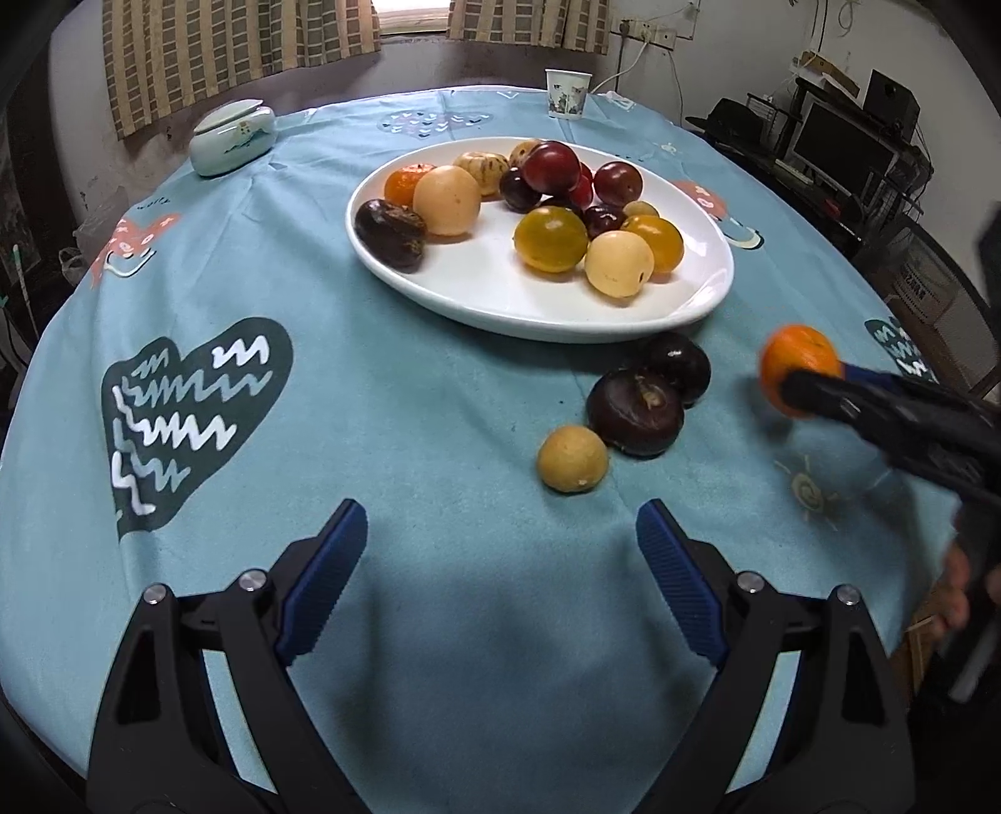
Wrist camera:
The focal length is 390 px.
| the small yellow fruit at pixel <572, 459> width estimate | 2.6 cm |
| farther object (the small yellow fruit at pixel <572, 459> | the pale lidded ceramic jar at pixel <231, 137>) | The pale lidded ceramic jar |
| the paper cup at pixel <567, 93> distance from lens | 44.3 cm |
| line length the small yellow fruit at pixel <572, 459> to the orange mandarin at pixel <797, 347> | 11.6 cm |
